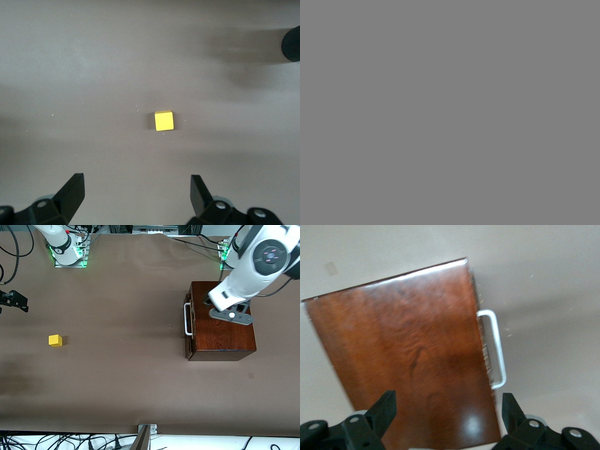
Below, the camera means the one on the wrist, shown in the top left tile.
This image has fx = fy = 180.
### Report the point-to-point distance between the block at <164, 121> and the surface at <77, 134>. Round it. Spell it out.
Eleven inches.

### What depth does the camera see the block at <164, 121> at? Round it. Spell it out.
Twenty inches.

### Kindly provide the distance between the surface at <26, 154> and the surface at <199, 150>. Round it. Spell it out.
Twenty-two inches.

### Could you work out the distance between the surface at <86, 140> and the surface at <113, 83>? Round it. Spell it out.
Eight inches.

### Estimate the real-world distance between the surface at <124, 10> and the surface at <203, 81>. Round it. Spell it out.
Twelve inches.

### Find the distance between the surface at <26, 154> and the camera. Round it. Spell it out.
Twenty-three inches.

